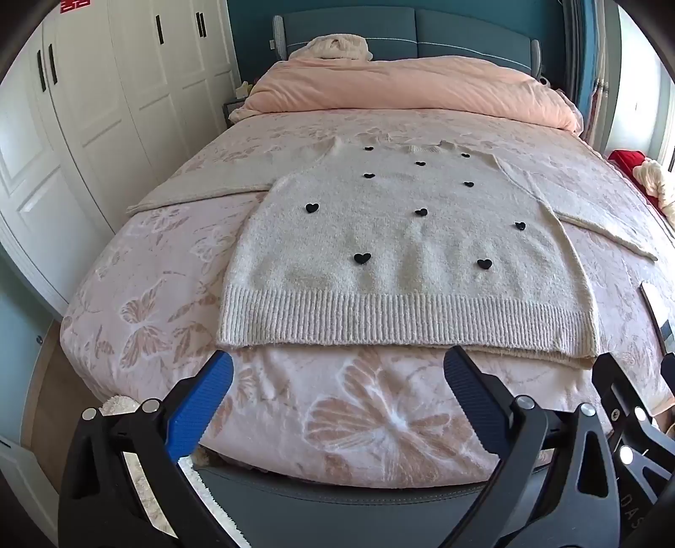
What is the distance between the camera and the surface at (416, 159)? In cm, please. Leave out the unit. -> 47.9
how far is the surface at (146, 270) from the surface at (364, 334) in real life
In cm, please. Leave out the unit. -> 34.1
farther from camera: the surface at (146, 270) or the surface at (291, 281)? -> surface at (146, 270)
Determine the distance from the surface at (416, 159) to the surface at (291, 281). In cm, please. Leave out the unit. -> 37.8
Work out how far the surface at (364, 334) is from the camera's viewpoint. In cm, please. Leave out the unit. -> 23.4
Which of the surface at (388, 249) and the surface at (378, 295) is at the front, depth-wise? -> surface at (378, 295)
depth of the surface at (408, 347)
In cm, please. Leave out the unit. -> 23.0
